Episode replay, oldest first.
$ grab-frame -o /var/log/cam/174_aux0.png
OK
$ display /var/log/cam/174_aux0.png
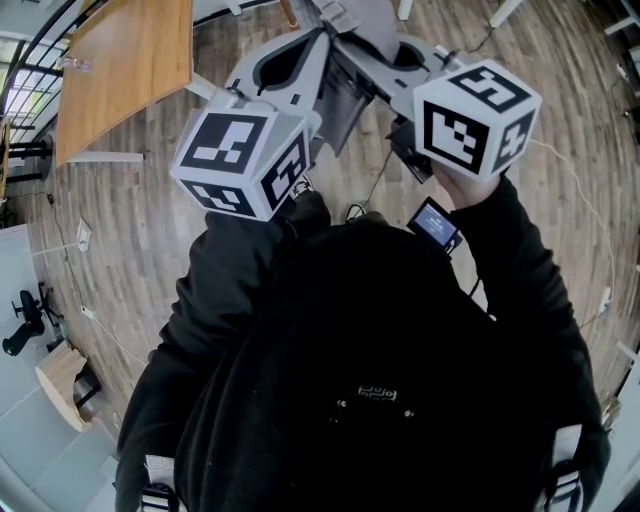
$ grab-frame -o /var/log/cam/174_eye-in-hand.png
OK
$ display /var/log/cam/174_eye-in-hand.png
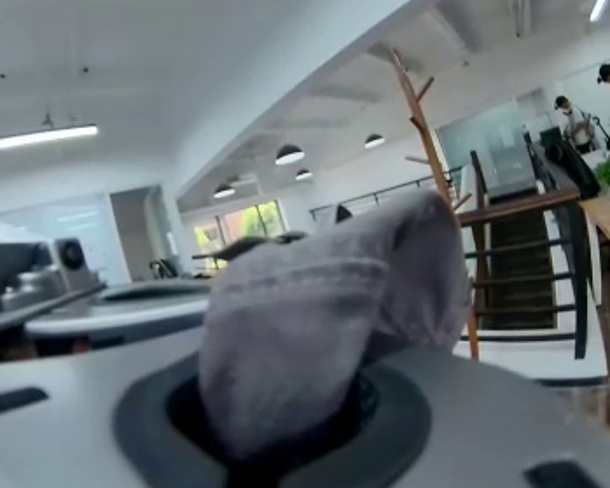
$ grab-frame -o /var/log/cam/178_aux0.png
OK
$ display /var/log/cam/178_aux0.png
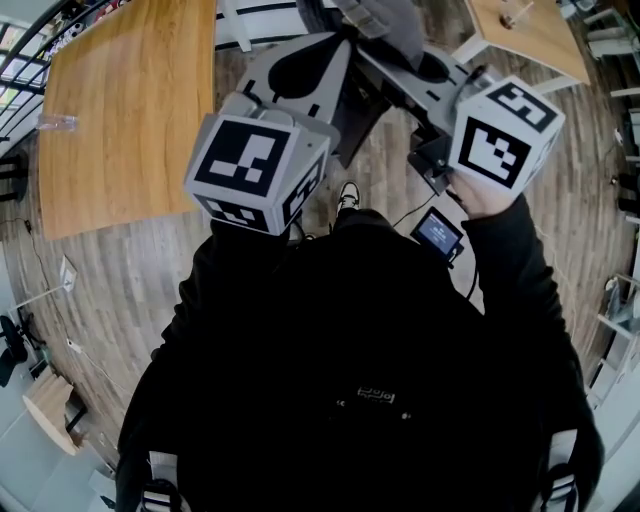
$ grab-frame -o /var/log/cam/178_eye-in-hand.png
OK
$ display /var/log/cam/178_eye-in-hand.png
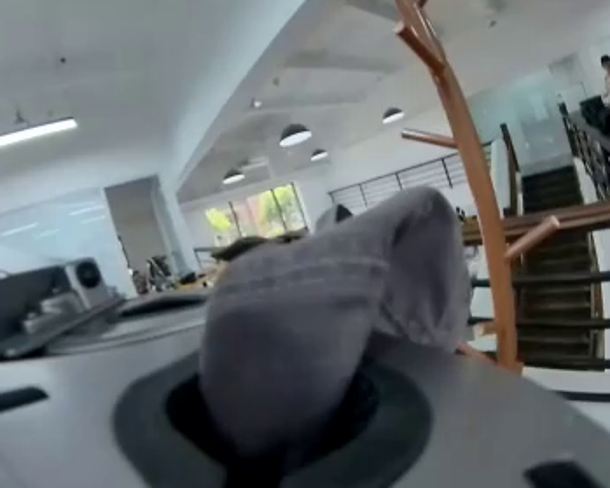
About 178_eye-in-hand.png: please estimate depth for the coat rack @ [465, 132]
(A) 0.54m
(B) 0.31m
B
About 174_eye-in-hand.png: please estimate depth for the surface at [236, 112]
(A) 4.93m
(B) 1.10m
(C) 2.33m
C
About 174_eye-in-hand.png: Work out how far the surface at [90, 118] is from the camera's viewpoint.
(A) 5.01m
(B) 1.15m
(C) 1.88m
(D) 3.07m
D
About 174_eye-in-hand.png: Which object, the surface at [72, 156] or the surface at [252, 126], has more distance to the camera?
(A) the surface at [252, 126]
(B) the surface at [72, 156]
B
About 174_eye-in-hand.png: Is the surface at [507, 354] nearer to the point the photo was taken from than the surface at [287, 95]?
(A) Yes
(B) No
A
